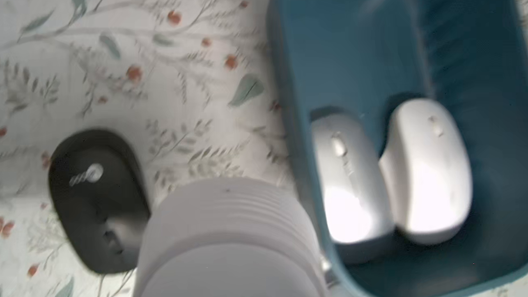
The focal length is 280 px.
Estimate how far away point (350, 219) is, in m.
0.203
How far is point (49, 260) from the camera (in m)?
0.202
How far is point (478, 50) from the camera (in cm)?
20.7
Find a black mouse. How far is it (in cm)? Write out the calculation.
Pixel: (96, 199)
Opposite edges: (58, 216), (144, 187)
Size in the image = sqrt((144 - 58)**2 + (216 - 187)**2) = 91 px
Physical size ~ 5.7 cm
Depth = focal length * physical size / size in the image = 280 * 5.7 / 91 = 17.5 cm
